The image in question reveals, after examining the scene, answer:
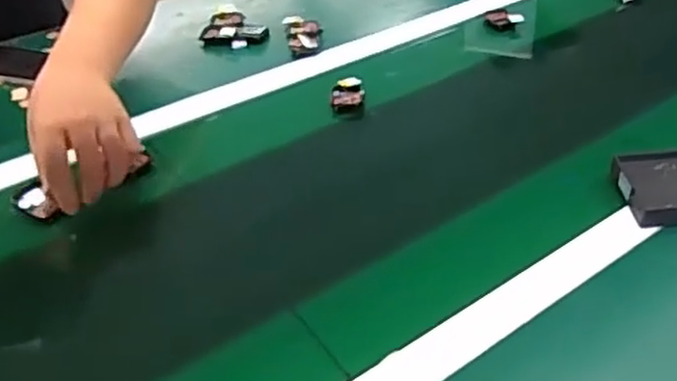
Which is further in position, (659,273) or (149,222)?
(149,222)

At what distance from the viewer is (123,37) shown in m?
0.79

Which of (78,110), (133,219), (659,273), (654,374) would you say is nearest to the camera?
(654,374)

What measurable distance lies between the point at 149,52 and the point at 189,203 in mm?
305

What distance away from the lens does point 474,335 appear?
53.9 cm

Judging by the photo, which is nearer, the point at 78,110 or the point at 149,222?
the point at 78,110

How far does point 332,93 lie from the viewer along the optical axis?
0.82m

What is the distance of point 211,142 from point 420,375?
0.39m

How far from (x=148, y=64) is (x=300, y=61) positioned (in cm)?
20.7

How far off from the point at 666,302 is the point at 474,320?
0.17m

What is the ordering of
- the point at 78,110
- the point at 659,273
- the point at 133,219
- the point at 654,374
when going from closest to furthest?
1. the point at 654,374
2. the point at 659,273
3. the point at 78,110
4. the point at 133,219

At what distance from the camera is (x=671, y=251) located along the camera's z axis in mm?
590

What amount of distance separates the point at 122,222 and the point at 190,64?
283 millimetres

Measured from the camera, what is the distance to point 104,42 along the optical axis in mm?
764

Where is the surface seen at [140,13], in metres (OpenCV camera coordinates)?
(-0.217, -0.199, 0.826)

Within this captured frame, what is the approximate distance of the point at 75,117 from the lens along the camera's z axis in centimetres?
67.0

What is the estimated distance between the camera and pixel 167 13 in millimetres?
1059

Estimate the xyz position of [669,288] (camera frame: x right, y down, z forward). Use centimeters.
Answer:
(28.7, 8.5, 56.0)

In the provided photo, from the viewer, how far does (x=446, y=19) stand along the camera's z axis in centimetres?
93.8

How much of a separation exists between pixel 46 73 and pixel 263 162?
222mm

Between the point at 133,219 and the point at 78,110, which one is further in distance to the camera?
the point at 133,219

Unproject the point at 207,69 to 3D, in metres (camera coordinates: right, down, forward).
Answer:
(-0.166, -0.158, 0.950)

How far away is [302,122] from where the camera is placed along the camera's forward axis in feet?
2.65
